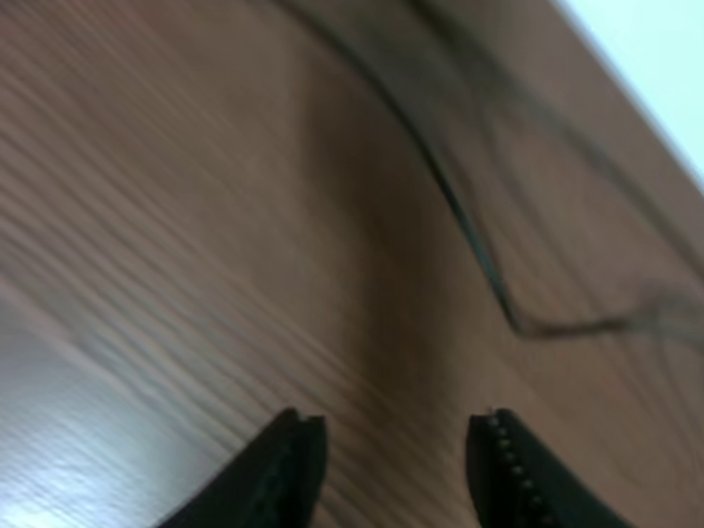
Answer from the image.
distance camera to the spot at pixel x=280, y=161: 28.3 centimetres
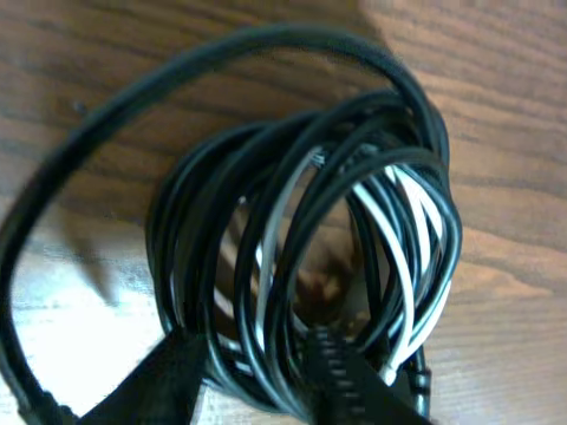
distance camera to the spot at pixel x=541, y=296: 20.7 centimetres
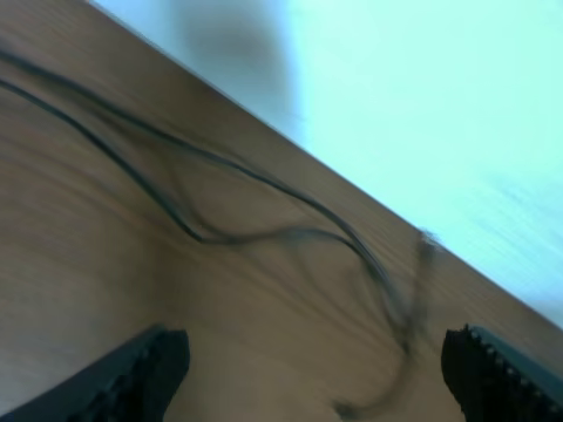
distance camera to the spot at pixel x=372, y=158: 39.6 centimetres
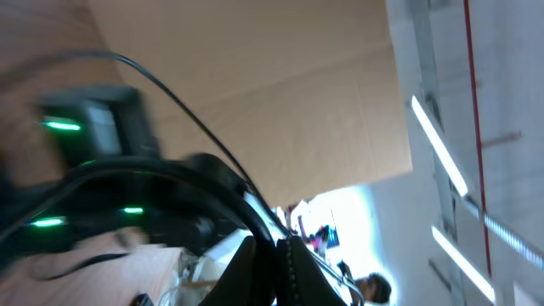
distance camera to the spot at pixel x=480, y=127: 296.3 centimetres
